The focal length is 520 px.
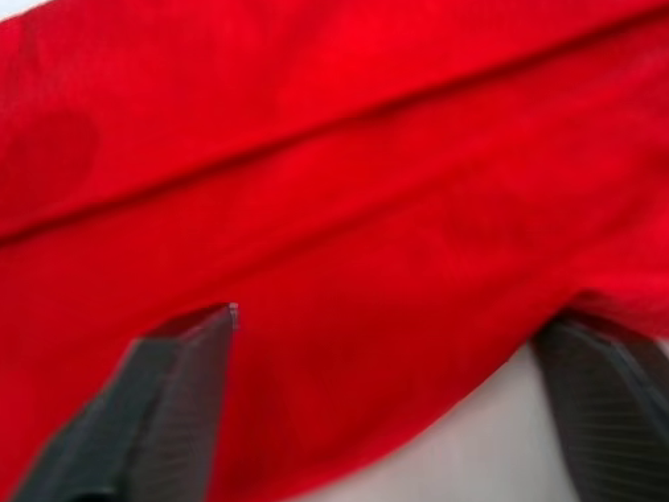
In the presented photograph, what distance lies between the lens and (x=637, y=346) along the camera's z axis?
7.0cm

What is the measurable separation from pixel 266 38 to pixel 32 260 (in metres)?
0.09

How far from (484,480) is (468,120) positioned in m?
0.07

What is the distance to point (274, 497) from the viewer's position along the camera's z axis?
0.10 metres

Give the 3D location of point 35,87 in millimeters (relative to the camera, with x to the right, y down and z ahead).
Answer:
(-98, -54, 174)

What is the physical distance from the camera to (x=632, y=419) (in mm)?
65

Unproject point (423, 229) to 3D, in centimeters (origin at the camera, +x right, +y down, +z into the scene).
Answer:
(1.8, -0.4, 10.6)

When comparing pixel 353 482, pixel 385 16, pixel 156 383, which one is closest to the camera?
pixel 156 383

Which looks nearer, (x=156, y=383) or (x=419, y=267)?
(x=156, y=383)

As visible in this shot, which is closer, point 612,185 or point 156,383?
point 156,383

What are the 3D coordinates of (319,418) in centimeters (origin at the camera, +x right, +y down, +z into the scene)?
(-0.3, 3.2, 9.9)

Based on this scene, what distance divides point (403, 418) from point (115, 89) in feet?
0.43

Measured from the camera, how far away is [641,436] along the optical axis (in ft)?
0.21

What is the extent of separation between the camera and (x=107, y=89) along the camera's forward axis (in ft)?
0.54

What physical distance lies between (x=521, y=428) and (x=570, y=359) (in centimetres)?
1.6

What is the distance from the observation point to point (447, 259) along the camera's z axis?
10.1cm

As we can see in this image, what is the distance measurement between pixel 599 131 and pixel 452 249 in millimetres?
38

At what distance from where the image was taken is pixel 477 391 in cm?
9.5

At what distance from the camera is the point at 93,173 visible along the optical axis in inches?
5.89

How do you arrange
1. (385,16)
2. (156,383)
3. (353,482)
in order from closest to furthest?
(156,383) → (353,482) → (385,16)

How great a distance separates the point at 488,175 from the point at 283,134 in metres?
0.05

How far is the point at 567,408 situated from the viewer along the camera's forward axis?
8.2 centimetres
